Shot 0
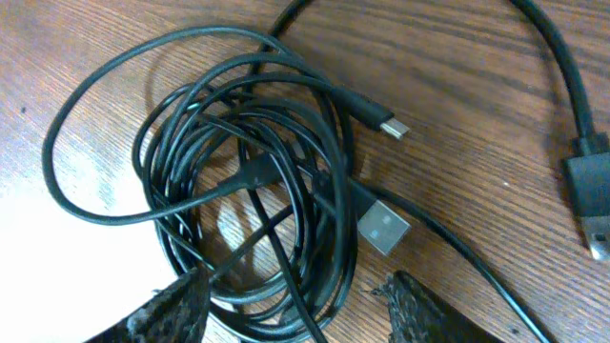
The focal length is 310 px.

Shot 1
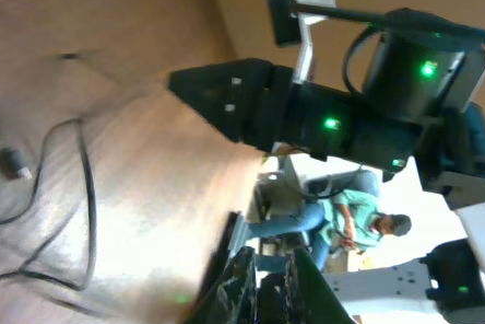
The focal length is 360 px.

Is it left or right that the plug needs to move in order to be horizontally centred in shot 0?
left

